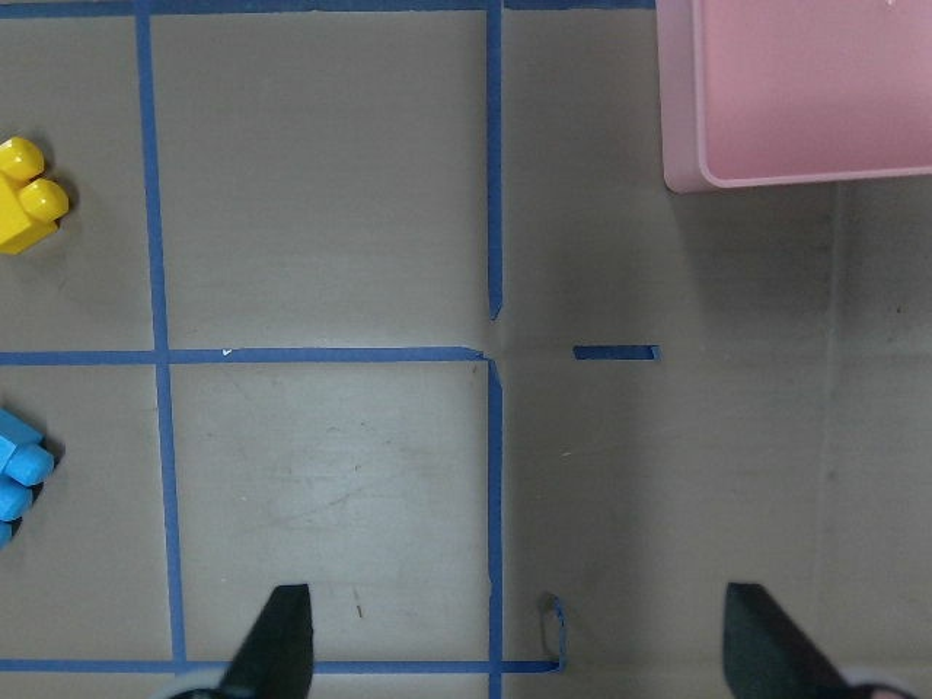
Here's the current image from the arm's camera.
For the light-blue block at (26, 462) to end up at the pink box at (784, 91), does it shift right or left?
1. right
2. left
1. right
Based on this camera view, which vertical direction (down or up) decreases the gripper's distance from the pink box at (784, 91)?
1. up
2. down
1. up
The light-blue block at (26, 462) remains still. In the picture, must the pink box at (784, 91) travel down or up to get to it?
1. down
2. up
1. down
